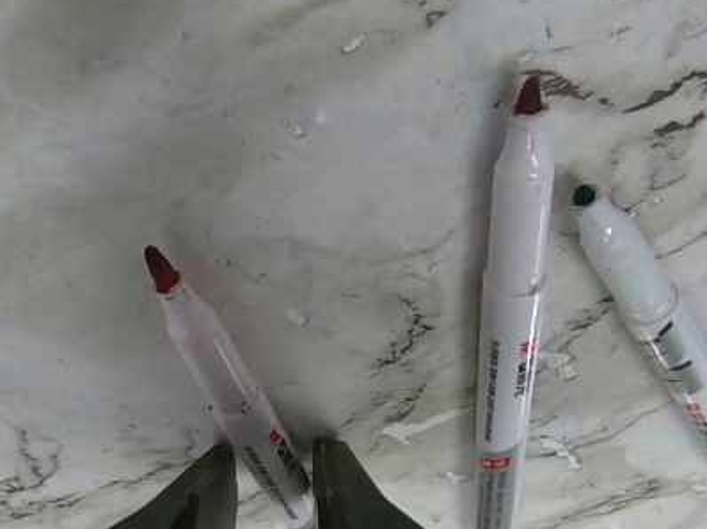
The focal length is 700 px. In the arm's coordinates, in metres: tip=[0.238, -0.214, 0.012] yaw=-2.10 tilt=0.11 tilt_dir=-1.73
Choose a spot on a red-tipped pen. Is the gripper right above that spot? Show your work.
Red-tipped pen: at (224, 378)
Going straight down, the gripper lands at: (271, 454)
Gap right in the image ≈ -0.008 m
Gap up in the image ≈ 0.031 m
Image right, in the arm's axes = (cos(yaw), sin(yaw)) = (cos(-2.10), sin(-2.10)) = (-0.505, -0.863)
Image up, in the arm's axes = (-sin(yaw), cos(yaw)) = (0.863, -0.505)
Move = gap right * image right + gap up * image up = -0.008 * (-0.505, -0.863) + 0.031 * (0.863, -0.505) = (0.031, -0.009) m
New position = tip + move = (0.238, -0.214) + (0.031, -0.009) = (0.269, -0.223) m
Distance to move = sqrt(0.031^2 + (-0.009)^2) = 0.032 m
Lined up (within 0.02 m)? 0.032 >= 0.02, so no
